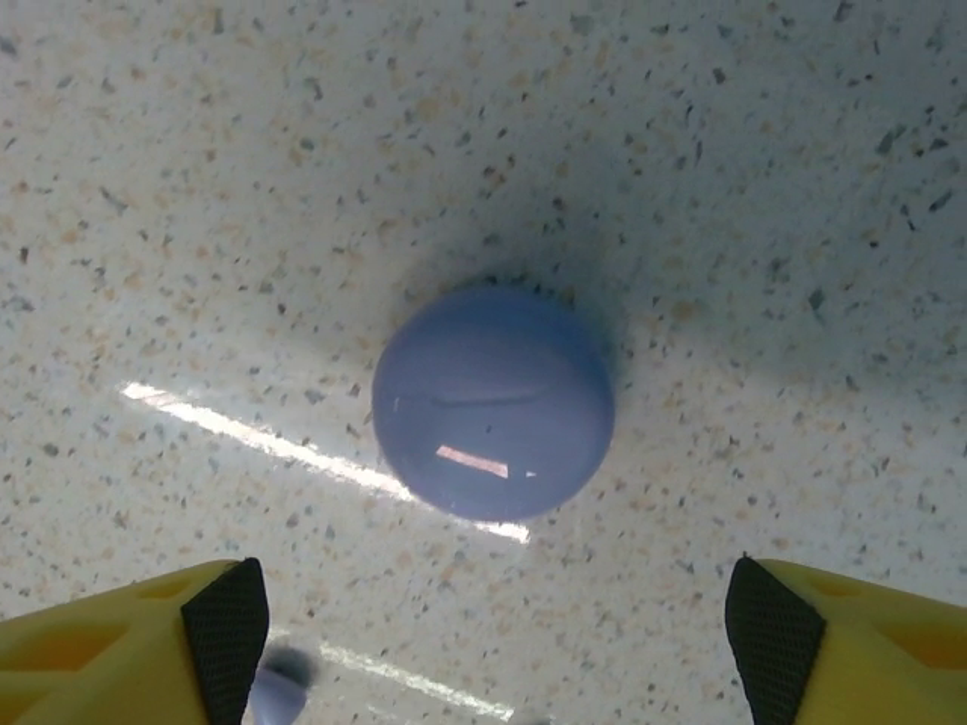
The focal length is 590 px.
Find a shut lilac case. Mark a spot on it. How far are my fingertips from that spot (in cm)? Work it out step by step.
Where the fingertips would meet: pixel (494, 588), depth ≈ 9.3 cm
Shut lilac case: pixel (493, 401), depth ≈ 11.3 cm
Forward = object depth − fingertip depth = 11.3 − 9.3 = 2.0 cm
Right of the fingertips ≈ 0.0 cm
Down from the fingertips ≈ -2.8 cm
Distance = √(forward² + right² + down²) = √(2.0² + 0.0² + (-2.8)²) = 3.4 cm
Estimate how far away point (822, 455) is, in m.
0.131
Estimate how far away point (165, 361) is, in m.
0.137
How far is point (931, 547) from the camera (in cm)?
13.6
